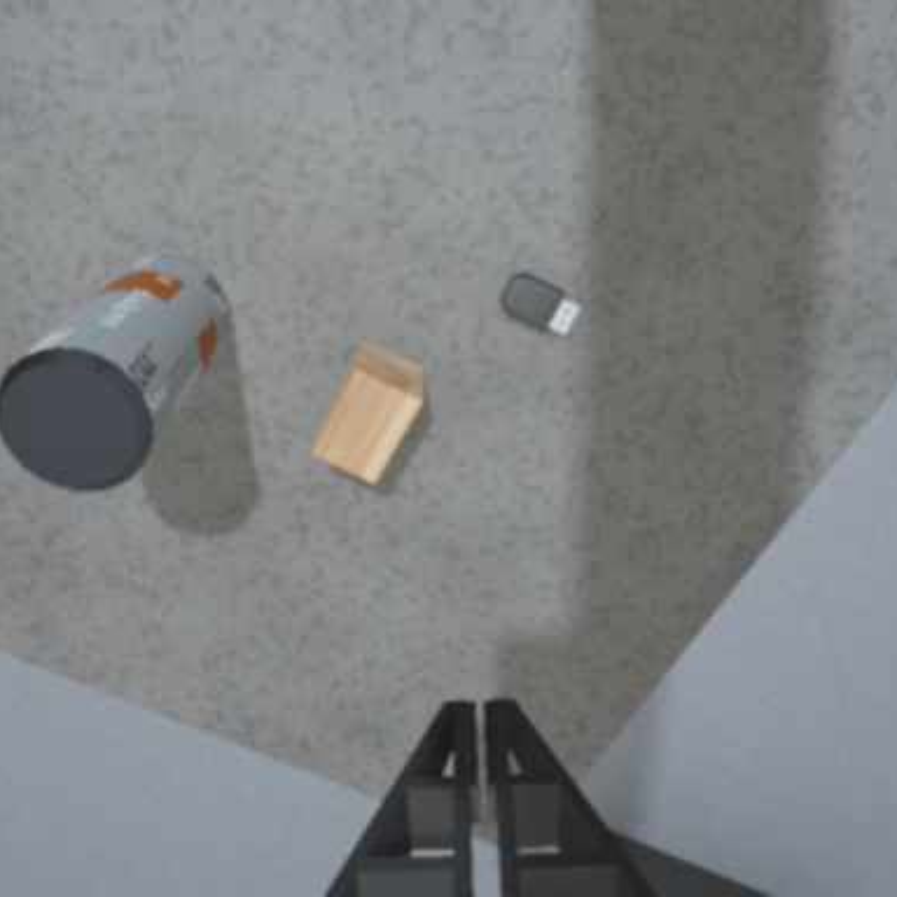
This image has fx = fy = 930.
Query: Relative distance to fingertips: is the can or the plug closer?
Result: can
Query: Lateral shift needed to align the end effector with the block (centimeters)?
Result: left 3.9
Query: Can you confirm the surface at (78, 377) lies to the right of the end effector? True or false?
Result: false
Query: How far is the surface at (342, 776) laterally from where the fingertips are (centimeters)?
Result: left 6.7
Query: In image space from the wrist cam, does the gripper go up or down toward the surface at (342, 776)?
Result: down
Query: gripper to the surface at (407, 463): go left or go right?
Result: left
Query: Moving forward 10 cm along where it's aimed, does the hand stay short of the block? True or false?
Result: true
